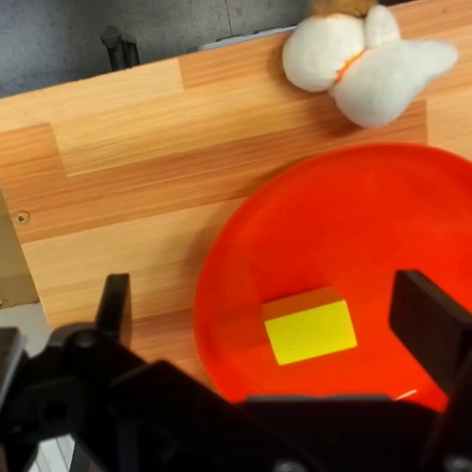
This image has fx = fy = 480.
Would you mind estimating how wide the yellow block at (311, 333) is? [centimetres] Digits only.
=> 4.2
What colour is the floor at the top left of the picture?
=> Grey
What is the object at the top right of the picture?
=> It is a mostly white plush toy.
From this vantage point, how far off is the yellow block at (311, 333)? [centimetres] Digits only.
=> 24.5
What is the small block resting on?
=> A round, shallow dish
